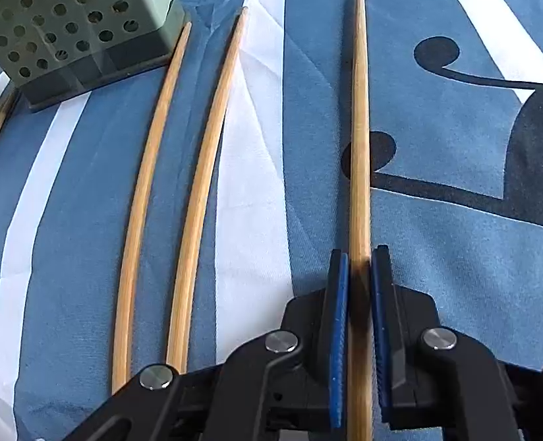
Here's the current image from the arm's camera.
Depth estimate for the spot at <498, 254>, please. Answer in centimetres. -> roughly 11.9 cm
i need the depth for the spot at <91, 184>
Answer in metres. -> roughly 0.192 m
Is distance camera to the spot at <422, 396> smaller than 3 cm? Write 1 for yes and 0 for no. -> 0
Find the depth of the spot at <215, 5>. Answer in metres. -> roughly 0.249 m
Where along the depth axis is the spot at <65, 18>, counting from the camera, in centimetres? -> roughly 19.5 cm
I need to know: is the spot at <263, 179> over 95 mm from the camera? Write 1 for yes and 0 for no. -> 1
